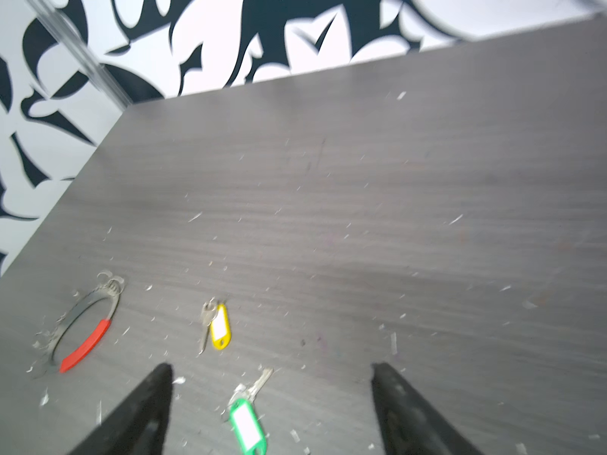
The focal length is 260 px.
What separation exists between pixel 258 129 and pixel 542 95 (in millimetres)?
384

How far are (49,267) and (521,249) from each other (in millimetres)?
688

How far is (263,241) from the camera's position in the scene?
331 mm

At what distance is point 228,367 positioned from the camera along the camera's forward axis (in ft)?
0.85

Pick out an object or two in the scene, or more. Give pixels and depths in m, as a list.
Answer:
- green tag (247, 427): 0.227 m
- yellow tag (220, 327): 0.282 m

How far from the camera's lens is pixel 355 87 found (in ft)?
1.47

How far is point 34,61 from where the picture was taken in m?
0.53

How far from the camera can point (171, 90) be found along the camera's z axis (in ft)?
2.15

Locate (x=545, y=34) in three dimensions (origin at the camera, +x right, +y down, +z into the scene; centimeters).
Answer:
(32.7, -24.7, 39.5)

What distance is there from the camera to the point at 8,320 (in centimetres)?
37.8

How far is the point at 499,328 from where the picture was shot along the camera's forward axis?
0.752 feet

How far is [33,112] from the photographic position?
20.90 inches

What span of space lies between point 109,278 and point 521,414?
49.1cm

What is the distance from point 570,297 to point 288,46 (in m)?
0.55

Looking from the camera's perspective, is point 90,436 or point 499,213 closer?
point 90,436

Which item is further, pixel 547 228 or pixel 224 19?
pixel 224 19

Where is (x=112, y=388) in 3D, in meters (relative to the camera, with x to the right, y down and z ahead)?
(-0.229, 0.180, 0.277)

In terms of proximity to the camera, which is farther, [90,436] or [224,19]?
[224,19]
